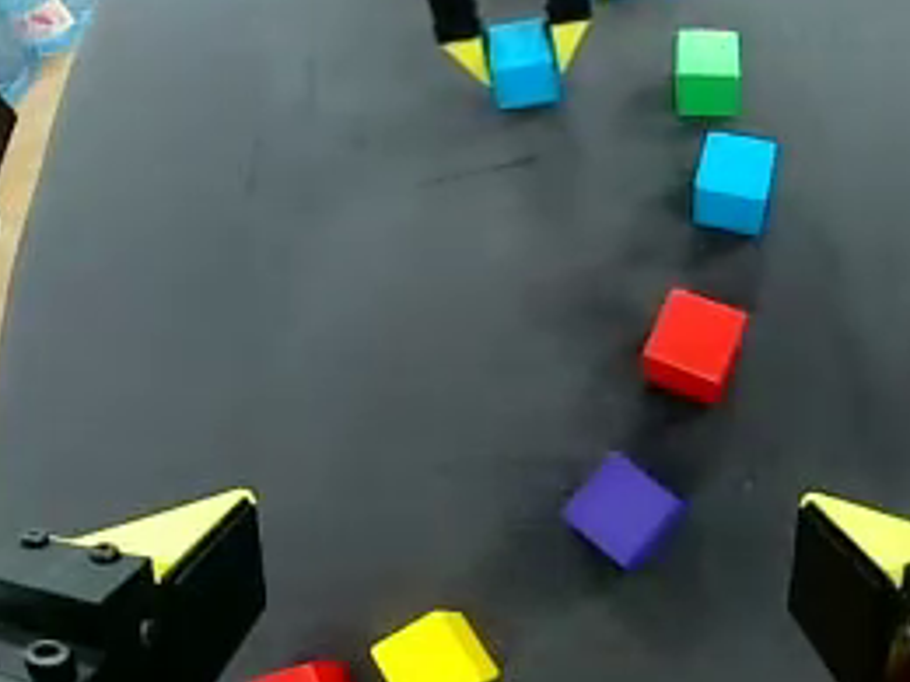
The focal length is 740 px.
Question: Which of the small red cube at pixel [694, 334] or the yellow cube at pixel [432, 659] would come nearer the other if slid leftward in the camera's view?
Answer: the small red cube

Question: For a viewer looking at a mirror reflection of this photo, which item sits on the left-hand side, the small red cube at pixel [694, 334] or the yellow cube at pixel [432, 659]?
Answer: the small red cube

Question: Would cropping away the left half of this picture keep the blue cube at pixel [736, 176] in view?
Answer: yes

